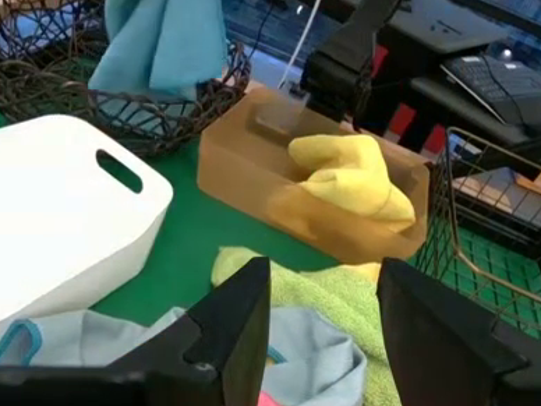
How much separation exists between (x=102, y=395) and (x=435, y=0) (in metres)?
1.361

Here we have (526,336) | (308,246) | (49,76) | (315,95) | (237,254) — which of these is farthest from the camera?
(315,95)

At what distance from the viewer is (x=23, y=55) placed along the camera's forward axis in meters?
0.539

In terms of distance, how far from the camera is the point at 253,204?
476 millimetres

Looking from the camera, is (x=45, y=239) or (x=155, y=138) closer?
(x=45, y=239)

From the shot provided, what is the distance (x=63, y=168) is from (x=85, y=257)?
0.282ft

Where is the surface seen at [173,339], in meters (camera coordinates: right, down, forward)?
(-0.014, 0.020, 0.065)

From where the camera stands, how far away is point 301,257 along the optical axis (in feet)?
1.531

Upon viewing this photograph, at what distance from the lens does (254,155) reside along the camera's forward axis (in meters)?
0.580

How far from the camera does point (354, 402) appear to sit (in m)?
0.257

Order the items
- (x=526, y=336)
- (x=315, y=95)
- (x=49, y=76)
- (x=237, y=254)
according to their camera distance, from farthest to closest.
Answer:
(x=315, y=95), (x=237, y=254), (x=49, y=76), (x=526, y=336)

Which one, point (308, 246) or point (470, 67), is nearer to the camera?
point (308, 246)

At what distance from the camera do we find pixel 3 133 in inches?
13.45

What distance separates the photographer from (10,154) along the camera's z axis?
352 millimetres

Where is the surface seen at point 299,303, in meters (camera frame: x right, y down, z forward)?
(0.021, 0.075, 0.337)

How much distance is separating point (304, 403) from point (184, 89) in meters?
0.317

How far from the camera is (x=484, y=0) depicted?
278.1 cm

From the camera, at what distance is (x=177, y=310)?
0.339m

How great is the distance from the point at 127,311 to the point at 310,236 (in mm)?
202

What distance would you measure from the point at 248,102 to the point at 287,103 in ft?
0.172

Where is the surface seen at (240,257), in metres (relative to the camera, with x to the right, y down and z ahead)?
(-0.028, 0.050, 0.417)

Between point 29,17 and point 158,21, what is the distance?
22.4cm

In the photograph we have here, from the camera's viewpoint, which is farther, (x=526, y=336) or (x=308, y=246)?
(x=308, y=246)
